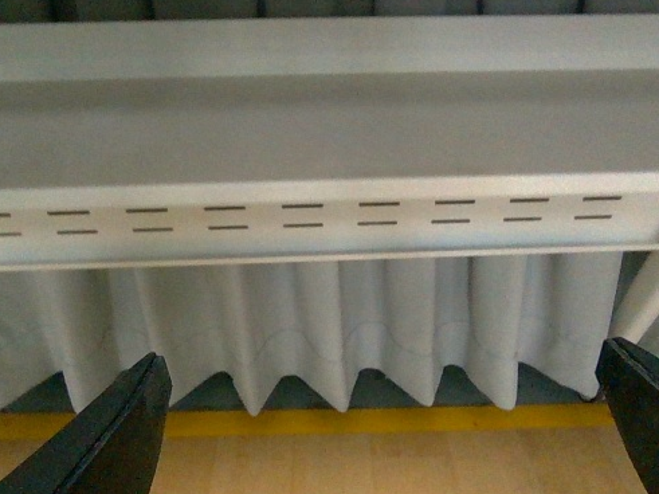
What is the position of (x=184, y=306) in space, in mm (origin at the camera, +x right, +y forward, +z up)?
(-218, 800, -90)

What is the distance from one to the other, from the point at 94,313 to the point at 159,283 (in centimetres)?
12.2

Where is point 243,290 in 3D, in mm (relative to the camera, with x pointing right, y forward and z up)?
(-123, 766, -62)

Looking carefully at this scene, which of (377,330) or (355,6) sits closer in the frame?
(355,6)

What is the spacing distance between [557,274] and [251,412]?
490 millimetres

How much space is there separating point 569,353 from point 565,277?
11.5cm

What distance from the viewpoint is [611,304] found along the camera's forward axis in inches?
29.93

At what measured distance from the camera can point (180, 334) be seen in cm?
79.6

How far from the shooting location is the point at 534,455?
773mm

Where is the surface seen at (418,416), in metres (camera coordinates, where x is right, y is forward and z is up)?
(0.131, 0.799, -0.251)

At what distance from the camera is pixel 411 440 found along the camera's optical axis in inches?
30.91

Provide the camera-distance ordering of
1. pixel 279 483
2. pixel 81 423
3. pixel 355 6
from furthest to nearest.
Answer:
pixel 279 483 > pixel 355 6 > pixel 81 423

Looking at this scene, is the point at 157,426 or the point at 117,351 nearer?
the point at 157,426

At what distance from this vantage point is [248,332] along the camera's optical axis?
0.797 metres

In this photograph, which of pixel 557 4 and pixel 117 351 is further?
pixel 117 351

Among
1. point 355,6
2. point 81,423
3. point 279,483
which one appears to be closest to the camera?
point 81,423

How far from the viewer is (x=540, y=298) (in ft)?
2.729

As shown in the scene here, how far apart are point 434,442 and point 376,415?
0.091 meters

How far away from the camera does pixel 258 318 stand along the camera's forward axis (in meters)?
0.812

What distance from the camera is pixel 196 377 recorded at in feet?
2.503

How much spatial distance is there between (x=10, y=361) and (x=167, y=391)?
780 mm

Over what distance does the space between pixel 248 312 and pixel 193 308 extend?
0.086 meters

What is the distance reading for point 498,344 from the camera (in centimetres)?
80.6
